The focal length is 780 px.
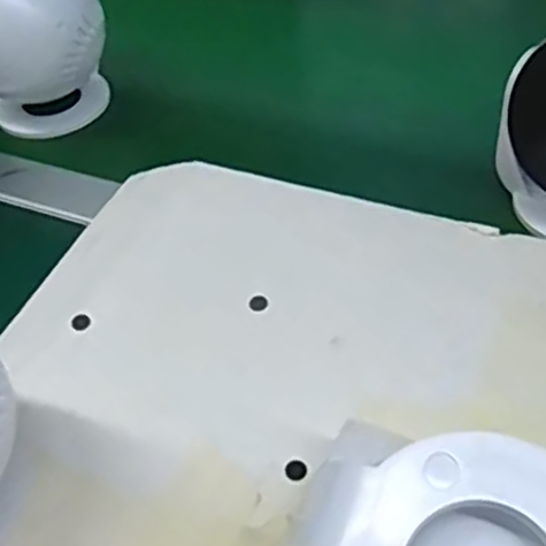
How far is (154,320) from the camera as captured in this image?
451mm

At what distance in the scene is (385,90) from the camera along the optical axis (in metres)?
1.29

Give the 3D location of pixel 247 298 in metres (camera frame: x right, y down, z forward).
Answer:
(-0.014, 0.014, 0.449)

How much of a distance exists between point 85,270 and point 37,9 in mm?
187

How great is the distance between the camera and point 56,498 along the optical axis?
37.7cm

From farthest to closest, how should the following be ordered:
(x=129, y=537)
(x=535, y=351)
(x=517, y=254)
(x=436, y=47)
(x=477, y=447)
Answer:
1. (x=436, y=47)
2. (x=517, y=254)
3. (x=535, y=351)
4. (x=129, y=537)
5. (x=477, y=447)

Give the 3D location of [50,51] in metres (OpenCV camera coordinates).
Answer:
(-0.151, -0.151, 0.534)

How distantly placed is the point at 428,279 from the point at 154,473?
18.4 centimetres

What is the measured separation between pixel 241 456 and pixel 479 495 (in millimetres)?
190

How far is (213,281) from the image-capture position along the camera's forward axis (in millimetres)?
459

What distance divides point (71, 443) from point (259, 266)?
14.3cm

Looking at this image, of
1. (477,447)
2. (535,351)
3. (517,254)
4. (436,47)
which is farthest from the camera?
(436,47)

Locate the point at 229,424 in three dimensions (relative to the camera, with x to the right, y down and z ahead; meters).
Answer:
(-0.022, 0.078, 0.405)

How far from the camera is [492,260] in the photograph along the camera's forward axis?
44.8 cm

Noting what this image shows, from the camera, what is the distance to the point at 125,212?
50.7 centimetres

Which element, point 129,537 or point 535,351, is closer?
point 129,537

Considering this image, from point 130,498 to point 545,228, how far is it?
28.6 centimetres

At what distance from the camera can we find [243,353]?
43.2 cm

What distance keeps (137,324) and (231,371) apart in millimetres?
65

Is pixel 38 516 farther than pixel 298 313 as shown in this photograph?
No

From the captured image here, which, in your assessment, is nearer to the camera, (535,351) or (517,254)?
(535,351)

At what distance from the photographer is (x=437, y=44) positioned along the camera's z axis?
1243 mm

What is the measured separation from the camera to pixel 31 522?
0.37m
